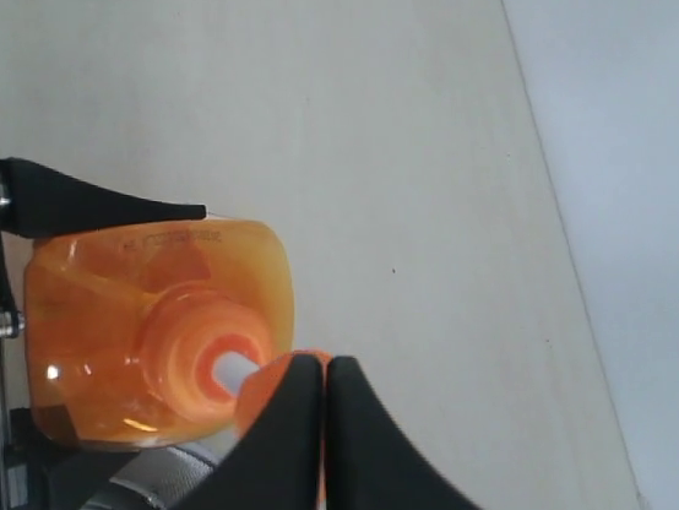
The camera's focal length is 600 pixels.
Q1. Which is more close to camera, pixel (120, 249) or pixel (299, 253)? Return JSON.
A1. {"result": "pixel (120, 249)"}

Q2. Quick check: how far is pixel (655, 139) from pixel (325, 272), in cm? Return JSON.
A2. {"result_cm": 26.2}

Q3. Next: pixel (655, 139) or pixel (42, 293), which is closer to the camera? Return JSON.
A3. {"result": "pixel (42, 293)"}

